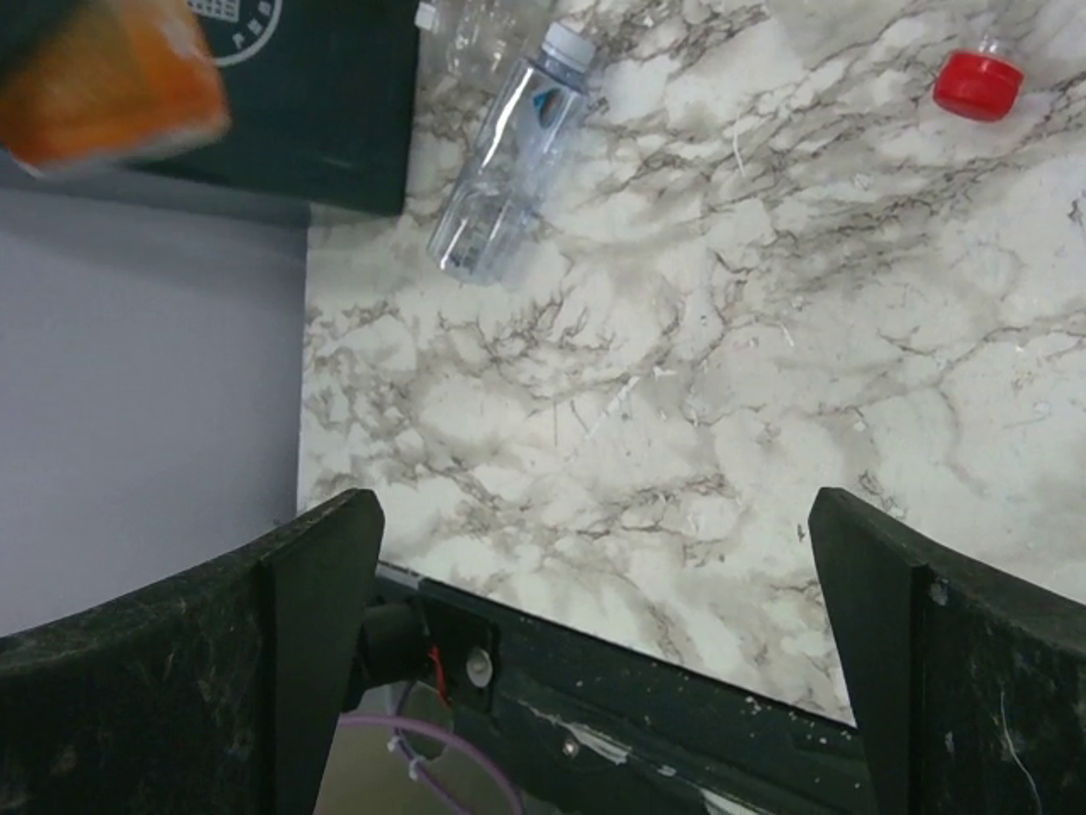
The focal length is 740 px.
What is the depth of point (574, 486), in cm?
50.4
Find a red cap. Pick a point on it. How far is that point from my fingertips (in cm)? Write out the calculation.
Where the fingertips would meet: pixel (591, 503), depth ≈ 14.9 cm
Red cap: pixel (976, 85), depth ≈ 29.2 cm
Ahead = object depth − fingertip depth = 29.2 − 14.9 = 14.3 cm
Right of the fingertips ≈ 14.8 cm
Down from the fingertips ≈ -14.9 cm
Straight-line distance = √(ahead² + right² + down²) = √(14.3² + 14.8² + (-14.9)²) = 25.4 cm
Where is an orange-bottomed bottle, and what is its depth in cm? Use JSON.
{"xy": [112, 97], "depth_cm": 20.3}
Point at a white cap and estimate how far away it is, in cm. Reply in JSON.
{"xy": [567, 46], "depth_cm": 45.9}
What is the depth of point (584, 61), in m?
0.470
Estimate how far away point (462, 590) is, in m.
0.587
